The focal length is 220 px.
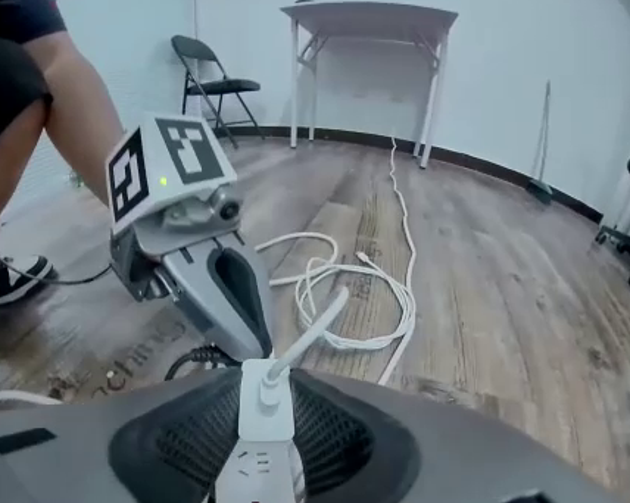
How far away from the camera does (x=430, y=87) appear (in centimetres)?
128.5

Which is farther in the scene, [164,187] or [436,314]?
[436,314]

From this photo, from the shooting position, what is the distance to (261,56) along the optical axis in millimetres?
1433

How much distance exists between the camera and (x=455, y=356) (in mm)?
264

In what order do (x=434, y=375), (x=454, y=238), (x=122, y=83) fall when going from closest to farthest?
(x=434, y=375) → (x=454, y=238) → (x=122, y=83)

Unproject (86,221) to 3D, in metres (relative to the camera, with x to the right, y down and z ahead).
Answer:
(-0.664, -0.099, 0.442)

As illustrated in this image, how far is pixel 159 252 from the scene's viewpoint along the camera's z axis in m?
0.13

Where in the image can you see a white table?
(368, 27)

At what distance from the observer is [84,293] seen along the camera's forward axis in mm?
247

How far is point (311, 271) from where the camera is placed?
36.3cm

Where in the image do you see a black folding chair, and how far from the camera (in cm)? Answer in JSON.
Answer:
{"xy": [206, 71], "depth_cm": 145.1}

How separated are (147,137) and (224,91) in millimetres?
1732

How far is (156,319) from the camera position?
0.803ft

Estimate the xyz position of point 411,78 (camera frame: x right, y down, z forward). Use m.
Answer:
(0.705, -1.168, 1.300)

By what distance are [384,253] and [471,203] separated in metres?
0.62

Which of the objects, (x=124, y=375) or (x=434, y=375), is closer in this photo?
(x=124, y=375)

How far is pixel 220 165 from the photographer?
0.17 metres

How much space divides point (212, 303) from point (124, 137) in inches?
5.74

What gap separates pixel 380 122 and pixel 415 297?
159.0cm
